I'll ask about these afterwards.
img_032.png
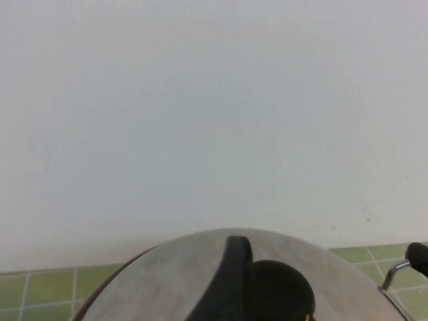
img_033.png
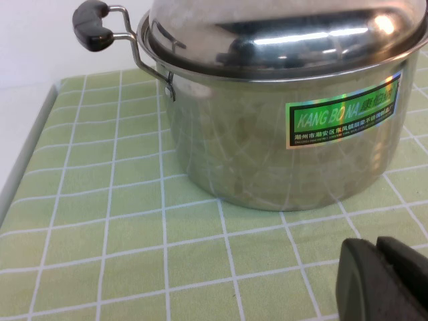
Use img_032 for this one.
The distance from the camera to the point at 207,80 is 14.0 inches.
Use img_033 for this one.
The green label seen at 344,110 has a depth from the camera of 10.3 inches.
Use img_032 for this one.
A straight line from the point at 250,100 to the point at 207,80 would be 1.8 inches long.
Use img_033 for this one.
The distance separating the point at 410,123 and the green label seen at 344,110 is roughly 7.7 inches.
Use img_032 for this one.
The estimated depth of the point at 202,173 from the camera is 16.2 inches.
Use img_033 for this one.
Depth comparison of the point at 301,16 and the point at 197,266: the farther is the point at 197,266.
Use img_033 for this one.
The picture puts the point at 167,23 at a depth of 11.4 inches.
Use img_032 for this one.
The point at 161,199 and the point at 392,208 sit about 10.9 inches from each other.
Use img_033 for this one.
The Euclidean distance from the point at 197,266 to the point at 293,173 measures 3.9 inches.
